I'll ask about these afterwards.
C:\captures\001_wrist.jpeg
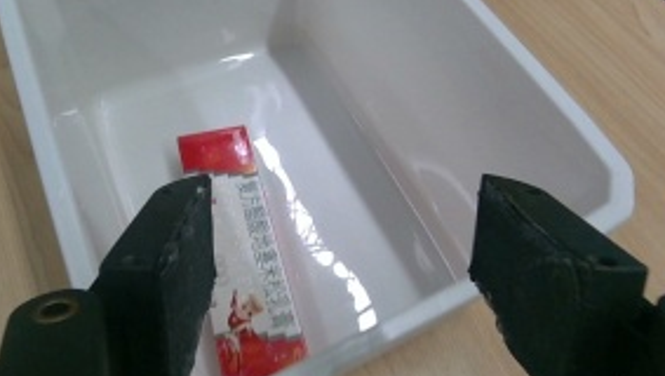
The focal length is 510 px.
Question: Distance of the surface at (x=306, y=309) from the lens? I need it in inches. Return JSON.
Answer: {"result_in": 10.7}

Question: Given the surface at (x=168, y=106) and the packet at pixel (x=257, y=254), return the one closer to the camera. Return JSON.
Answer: {"result": "packet at pixel (x=257, y=254)"}

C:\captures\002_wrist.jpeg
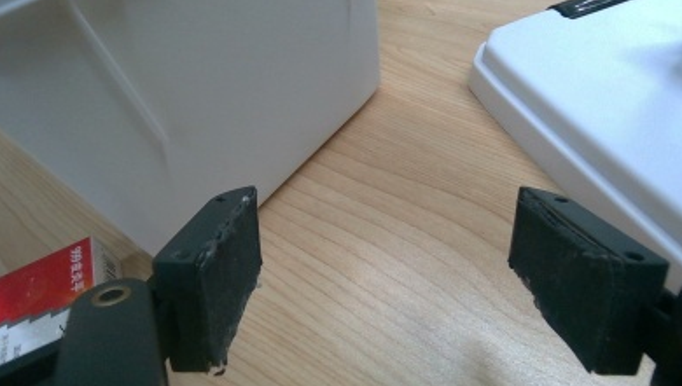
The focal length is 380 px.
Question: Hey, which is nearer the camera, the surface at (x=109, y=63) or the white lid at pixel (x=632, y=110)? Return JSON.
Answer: {"result": "surface at (x=109, y=63)"}

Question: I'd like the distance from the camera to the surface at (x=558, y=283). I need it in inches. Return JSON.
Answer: {"result_in": 3.0}

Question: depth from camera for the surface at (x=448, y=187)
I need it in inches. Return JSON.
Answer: {"result_in": 7.1}

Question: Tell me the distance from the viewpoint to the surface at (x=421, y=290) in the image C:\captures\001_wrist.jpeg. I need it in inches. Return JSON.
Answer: {"result_in": 11.2}

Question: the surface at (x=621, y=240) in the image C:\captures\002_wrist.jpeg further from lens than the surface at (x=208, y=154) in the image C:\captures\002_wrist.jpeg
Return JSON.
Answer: {"result": false}

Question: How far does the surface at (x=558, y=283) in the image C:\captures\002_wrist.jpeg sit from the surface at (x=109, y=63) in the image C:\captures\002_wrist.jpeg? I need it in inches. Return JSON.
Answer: {"result_in": 4.8}

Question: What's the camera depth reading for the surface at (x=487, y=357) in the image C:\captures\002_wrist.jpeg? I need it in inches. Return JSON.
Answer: {"result_in": 5.2}

